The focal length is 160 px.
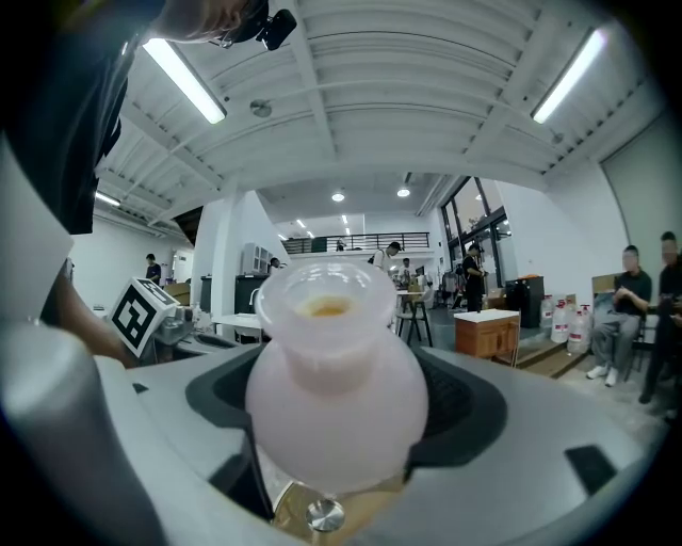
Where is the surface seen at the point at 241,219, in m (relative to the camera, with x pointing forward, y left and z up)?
(2.072, 1.458, 0.736)

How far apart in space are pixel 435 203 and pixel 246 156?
6.832m

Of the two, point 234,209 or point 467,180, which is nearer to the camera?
point 234,209

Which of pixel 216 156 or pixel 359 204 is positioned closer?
pixel 216 156

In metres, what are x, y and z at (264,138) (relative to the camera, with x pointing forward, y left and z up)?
(1.478, 0.902, 1.555)

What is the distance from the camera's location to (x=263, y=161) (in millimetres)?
1857

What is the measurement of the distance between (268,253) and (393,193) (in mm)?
5621

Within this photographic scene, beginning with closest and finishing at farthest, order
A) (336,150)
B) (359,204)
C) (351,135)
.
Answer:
(351,135) < (336,150) < (359,204)

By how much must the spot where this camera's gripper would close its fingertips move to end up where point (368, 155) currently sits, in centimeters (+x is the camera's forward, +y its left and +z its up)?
(162.9, -34.3, 147.3)

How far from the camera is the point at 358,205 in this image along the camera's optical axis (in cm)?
700.8

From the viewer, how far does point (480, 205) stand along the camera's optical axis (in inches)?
144.61

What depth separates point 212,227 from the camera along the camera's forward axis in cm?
235.5

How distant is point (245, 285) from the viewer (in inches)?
79.17

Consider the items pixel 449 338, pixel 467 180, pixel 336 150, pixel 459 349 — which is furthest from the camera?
pixel 467 180

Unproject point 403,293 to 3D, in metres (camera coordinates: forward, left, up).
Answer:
(2.343, -0.949, -0.371)

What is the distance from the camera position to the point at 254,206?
3.539m

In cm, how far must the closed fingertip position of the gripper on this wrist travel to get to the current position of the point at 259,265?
386.4

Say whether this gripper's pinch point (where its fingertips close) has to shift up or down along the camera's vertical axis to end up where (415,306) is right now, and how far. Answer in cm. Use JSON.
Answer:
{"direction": "down", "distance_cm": 39.6}

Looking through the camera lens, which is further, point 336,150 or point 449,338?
point 449,338

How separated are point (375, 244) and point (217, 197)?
20.299 ft

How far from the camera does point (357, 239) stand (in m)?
7.321

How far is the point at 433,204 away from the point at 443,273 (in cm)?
299.7

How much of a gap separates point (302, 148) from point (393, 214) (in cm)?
641.2

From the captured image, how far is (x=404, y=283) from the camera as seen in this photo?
299.8cm

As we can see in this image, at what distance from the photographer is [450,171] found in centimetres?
170.4

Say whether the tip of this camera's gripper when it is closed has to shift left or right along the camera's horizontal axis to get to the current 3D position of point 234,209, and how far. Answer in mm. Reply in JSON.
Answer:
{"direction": "left", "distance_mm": 1474}

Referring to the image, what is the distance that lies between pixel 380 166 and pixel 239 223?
207.4 centimetres
